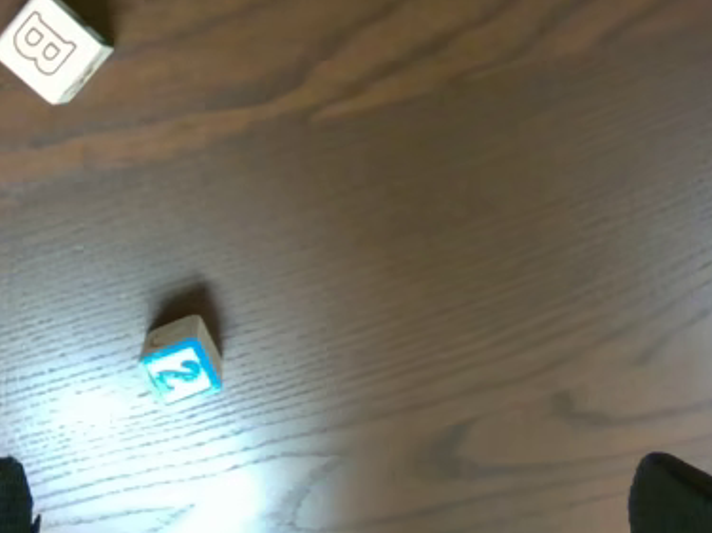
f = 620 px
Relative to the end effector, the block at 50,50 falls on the left.
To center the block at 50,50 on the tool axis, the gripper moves 4.1 in left and 2.1 in up.
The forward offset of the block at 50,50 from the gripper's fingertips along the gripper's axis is 6.9 in.
